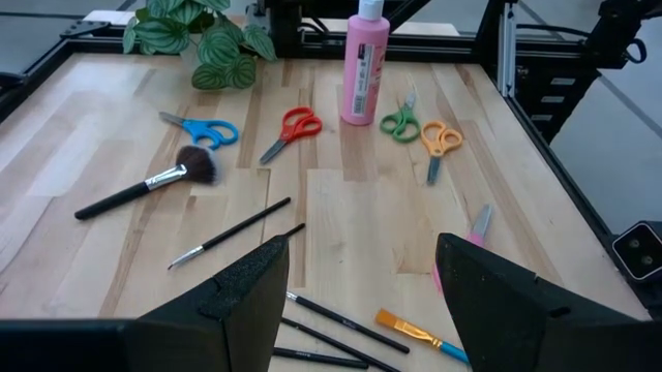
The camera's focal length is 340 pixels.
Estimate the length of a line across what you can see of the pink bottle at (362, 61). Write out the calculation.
Physical size ≈ 4.6 cm
Endpoints: (345, 59), (382, 64)
Size in pixels = √((382 - 345)² + (64 - 59)²) = 37 px
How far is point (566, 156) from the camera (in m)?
1.802
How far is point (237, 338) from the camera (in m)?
0.064
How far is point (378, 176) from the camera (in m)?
0.412
